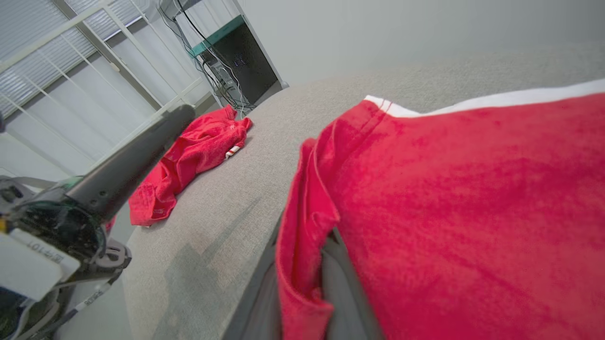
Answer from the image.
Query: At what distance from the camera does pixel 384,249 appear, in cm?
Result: 12.4cm
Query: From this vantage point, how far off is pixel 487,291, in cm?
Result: 9.6cm
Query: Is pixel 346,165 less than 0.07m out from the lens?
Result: no
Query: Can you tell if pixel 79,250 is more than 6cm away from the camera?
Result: yes
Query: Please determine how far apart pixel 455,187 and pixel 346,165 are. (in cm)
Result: 6.7cm
